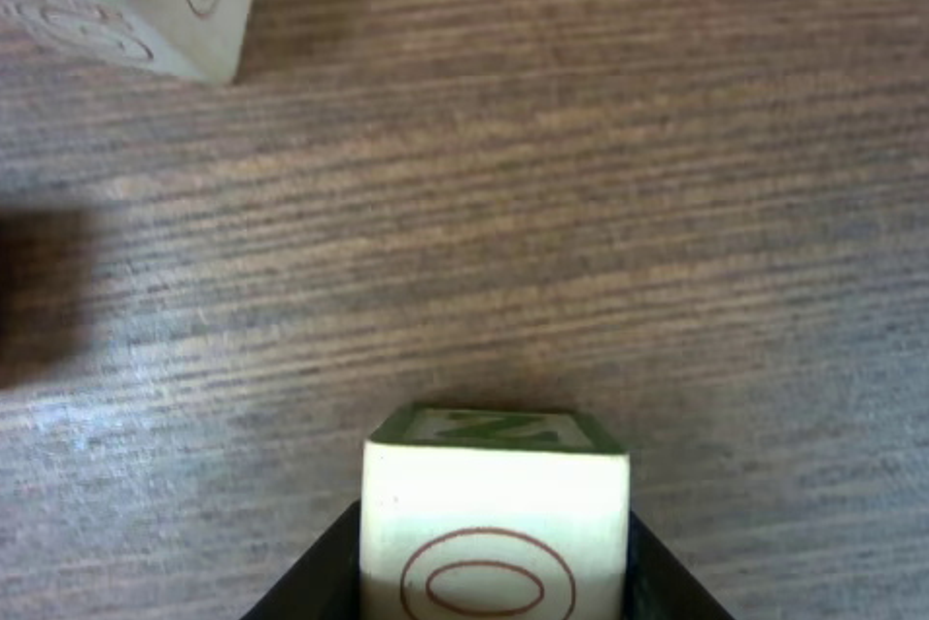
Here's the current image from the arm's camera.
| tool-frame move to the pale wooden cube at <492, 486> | Right: 0.1 centimeters, up: 2.0 centimeters, back: 1.3 centimeters. |
